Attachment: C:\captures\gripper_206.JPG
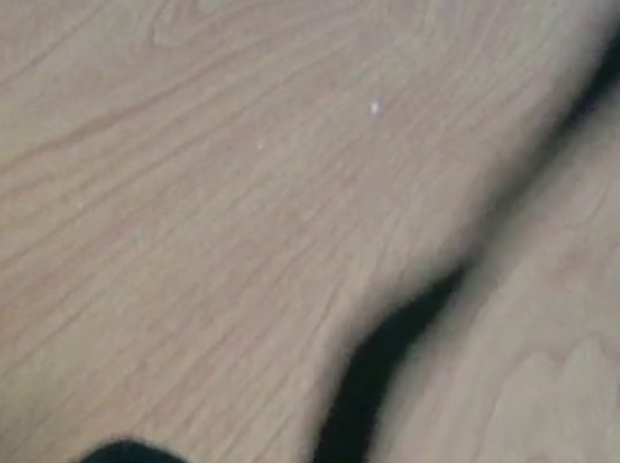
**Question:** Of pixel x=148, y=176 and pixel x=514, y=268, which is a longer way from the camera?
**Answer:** pixel x=514, y=268

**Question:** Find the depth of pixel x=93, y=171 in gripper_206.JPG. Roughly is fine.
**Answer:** ~25 centimetres

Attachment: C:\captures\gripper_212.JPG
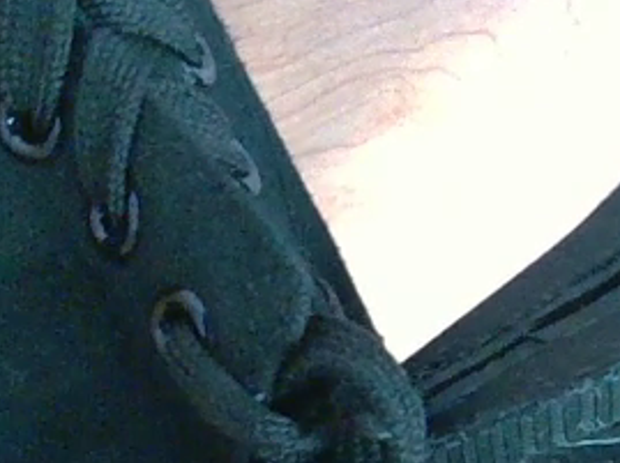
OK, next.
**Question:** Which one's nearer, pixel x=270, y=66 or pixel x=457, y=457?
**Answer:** pixel x=457, y=457

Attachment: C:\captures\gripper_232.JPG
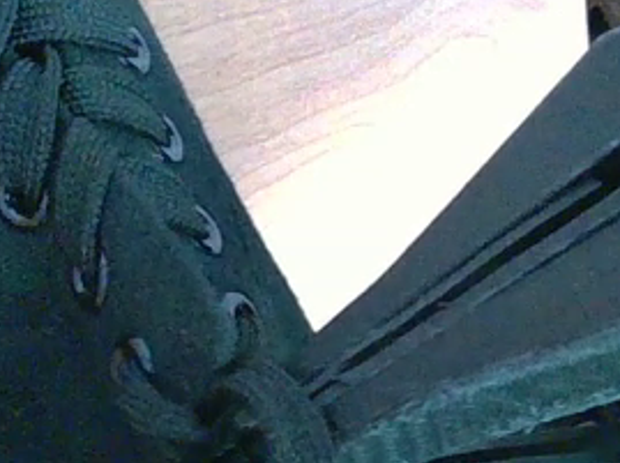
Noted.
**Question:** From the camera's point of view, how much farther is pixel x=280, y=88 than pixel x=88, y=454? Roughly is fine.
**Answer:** ~12 centimetres

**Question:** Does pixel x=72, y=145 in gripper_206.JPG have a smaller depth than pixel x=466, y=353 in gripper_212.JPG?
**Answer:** no

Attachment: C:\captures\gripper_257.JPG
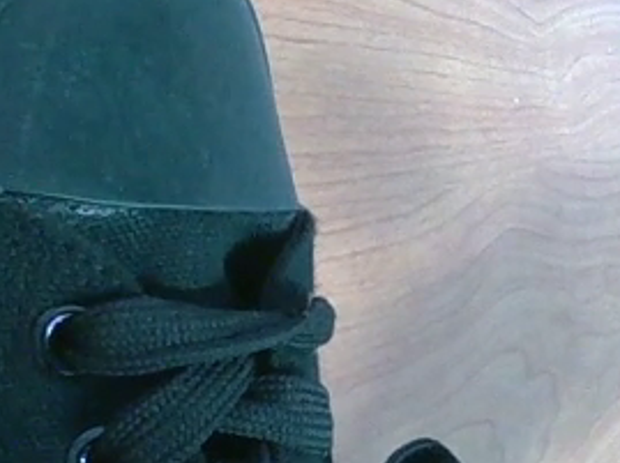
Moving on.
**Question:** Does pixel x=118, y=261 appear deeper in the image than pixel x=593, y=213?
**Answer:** no

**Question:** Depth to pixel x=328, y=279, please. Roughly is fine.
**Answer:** ~24 centimetres

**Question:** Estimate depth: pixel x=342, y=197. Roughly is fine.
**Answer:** ~25 centimetres

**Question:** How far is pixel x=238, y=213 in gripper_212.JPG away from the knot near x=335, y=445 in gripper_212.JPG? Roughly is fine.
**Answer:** ~3 centimetres

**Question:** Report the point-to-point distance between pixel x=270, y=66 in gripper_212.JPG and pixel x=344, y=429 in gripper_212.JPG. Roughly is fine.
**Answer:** ~13 centimetres

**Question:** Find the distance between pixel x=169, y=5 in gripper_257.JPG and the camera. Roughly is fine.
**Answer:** ~13 centimetres

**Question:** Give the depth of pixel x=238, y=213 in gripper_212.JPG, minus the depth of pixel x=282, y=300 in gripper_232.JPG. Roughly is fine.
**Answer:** -4 centimetres

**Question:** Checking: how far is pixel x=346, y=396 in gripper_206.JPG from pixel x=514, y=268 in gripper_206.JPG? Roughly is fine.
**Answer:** ~10 centimetres

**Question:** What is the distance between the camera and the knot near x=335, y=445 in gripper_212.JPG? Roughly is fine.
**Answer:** ~10 centimetres

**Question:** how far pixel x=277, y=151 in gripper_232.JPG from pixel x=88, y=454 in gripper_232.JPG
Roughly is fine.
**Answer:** ~12 centimetres

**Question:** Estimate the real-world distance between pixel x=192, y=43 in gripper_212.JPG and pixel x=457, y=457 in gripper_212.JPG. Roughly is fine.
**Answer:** ~6 centimetres

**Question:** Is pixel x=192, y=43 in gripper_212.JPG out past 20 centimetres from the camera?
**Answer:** no

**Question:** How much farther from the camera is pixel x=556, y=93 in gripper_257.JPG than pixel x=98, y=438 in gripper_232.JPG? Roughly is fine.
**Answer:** 28 centimetres

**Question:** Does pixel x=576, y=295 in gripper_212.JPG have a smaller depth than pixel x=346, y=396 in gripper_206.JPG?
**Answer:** yes

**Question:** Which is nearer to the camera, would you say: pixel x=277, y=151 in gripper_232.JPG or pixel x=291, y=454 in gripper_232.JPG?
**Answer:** pixel x=291, y=454 in gripper_232.JPG

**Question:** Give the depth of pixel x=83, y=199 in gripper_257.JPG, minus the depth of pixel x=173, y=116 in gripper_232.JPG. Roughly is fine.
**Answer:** -3 centimetres

